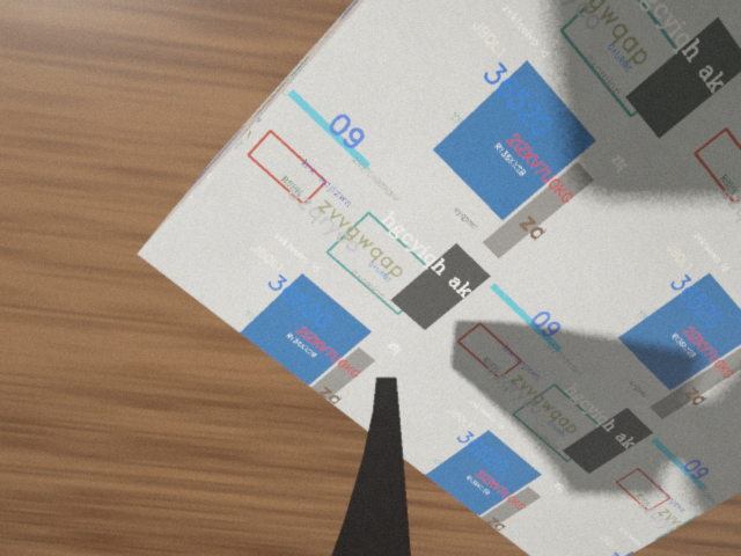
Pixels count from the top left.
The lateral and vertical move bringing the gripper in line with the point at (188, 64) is 3 in to the left and 1 in up.
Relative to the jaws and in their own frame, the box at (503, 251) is 0 in to the left, 1 in up and 1 in forward.
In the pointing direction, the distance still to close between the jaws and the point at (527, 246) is 1 in.
